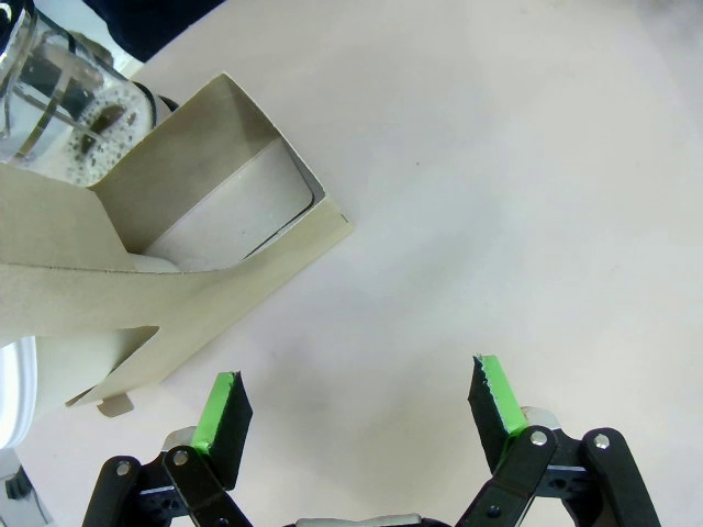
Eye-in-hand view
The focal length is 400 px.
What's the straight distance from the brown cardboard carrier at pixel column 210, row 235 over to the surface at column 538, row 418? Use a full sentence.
The real-world distance between the brown cardboard carrier at pixel column 210, row 235 and the surface at column 538, row 418 is approximately 22.7 centimetres.
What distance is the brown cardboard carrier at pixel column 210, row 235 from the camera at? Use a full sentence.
Relative to the camera, the brown cardboard carrier at pixel column 210, row 235 sits at a depth of 25.8 centimetres.
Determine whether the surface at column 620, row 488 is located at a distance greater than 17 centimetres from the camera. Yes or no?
no
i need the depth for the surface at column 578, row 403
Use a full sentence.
The estimated depth of the surface at column 578, row 403 from the camera is 21.8 centimetres.
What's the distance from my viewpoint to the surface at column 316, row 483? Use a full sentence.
The surface at column 316, row 483 lies at roughly 23.7 centimetres from the camera.
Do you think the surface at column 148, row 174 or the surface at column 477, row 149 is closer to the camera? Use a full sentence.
Checking the surface at column 148, row 174 against the surface at column 477, row 149, the one with less depth is the surface at column 148, row 174.
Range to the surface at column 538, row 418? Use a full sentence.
In camera coordinates, the surface at column 538, row 418 has a depth of 10.2 centimetres.
